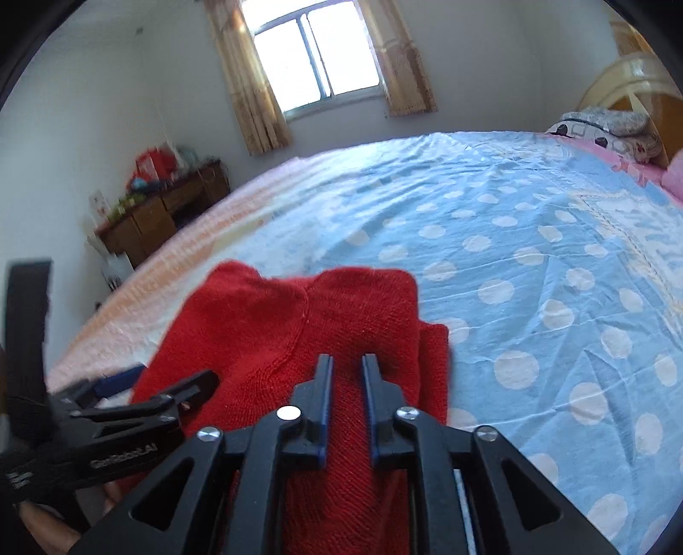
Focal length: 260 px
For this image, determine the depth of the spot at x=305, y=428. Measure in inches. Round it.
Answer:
3 inches
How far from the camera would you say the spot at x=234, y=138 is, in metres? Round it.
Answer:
1.83 metres
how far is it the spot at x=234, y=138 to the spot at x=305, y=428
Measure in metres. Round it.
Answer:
2.42 metres
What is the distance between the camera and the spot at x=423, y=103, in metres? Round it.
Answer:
1.38 metres
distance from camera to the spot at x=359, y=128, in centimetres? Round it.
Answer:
170 centimetres
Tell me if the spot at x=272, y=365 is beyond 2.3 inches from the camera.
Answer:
yes
